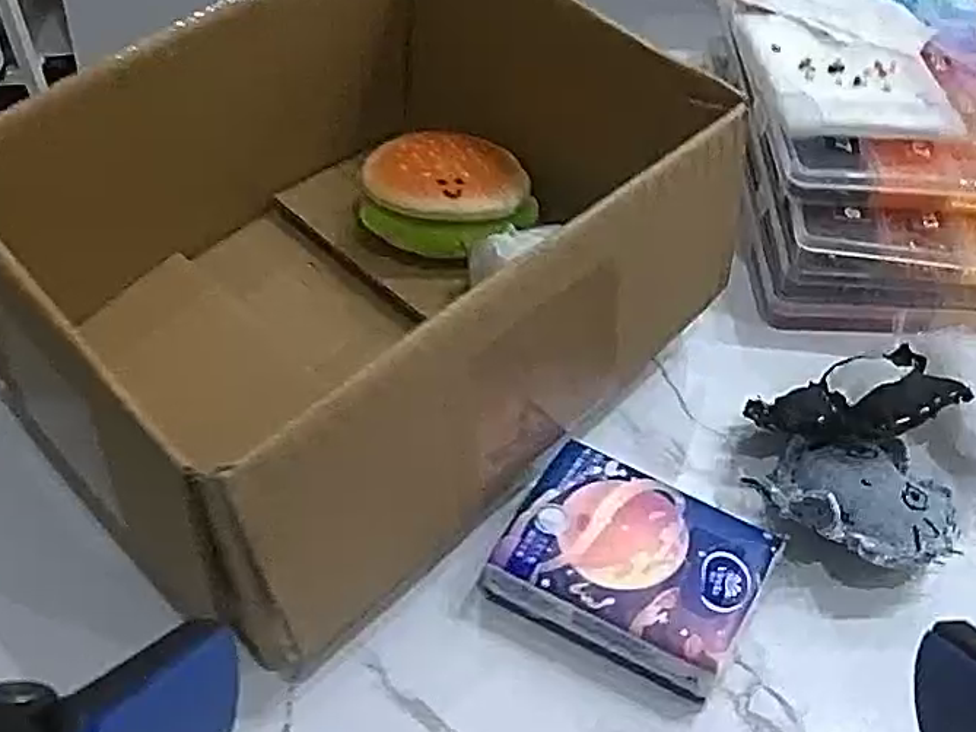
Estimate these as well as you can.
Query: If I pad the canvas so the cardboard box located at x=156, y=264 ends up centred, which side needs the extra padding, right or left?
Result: left
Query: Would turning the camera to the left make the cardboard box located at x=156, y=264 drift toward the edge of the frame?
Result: no
